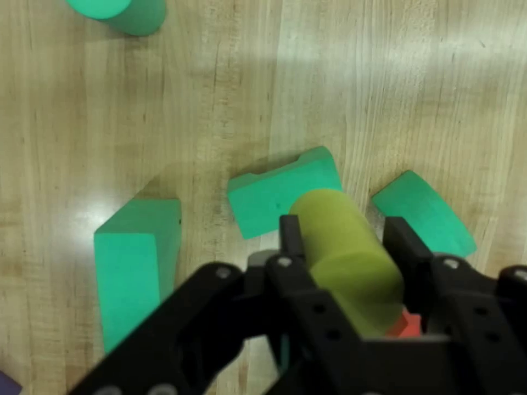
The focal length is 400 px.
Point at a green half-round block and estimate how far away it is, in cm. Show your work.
Location: (408, 199)
Edges: (389, 183), (465, 255)
Span in the image = √((465 − 389)² + (255 − 183)²) = 105 px
Real span ≈ 7.3 cm
Distance from the camera = focal length × real span ÷ span in the image = 400 × 7.3 ÷ 105 = 27.8 cm
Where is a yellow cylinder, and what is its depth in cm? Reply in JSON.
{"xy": [352, 266], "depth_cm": 13.7}
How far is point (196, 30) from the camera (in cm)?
27.7
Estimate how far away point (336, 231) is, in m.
0.151
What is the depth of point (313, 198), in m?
0.186
